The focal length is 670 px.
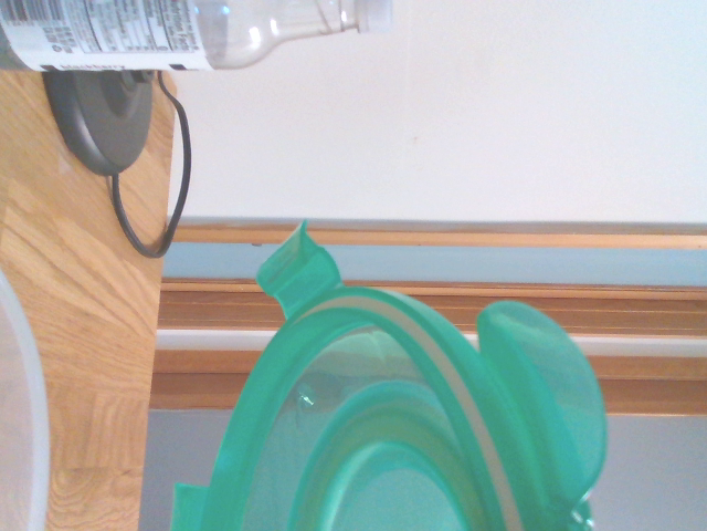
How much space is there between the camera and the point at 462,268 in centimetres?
163.8

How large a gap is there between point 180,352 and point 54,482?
5.505 feet

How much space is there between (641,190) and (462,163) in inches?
9.40

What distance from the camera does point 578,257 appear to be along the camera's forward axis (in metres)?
1.532

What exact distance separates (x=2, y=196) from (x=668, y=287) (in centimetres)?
167.5

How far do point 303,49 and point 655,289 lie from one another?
138.3 cm

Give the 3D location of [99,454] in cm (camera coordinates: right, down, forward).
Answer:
(-17.9, 13.6, 47.3)

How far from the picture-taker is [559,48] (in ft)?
1.969

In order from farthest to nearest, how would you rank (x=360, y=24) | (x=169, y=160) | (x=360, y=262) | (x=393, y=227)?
(x=360, y=262), (x=393, y=227), (x=169, y=160), (x=360, y=24)

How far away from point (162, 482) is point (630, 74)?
169.9 centimetres

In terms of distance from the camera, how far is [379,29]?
1.021 ft

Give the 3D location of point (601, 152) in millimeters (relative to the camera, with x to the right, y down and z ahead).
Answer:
(277, -121, 762)

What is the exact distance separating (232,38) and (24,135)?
0.152 m

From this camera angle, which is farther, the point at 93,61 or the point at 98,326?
the point at 98,326

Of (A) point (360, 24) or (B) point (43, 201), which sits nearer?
(A) point (360, 24)

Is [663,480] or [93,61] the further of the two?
[663,480]

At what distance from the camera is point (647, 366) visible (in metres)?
1.898

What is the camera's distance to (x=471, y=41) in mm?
594

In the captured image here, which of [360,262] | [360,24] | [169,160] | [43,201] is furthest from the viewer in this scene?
[360,262]

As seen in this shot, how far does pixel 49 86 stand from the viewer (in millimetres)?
396

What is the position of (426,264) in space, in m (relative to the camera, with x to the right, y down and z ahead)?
(0.174, 0.013, 1.633)

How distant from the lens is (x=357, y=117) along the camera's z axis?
71.0 centimetres

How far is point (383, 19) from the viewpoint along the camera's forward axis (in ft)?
0.998
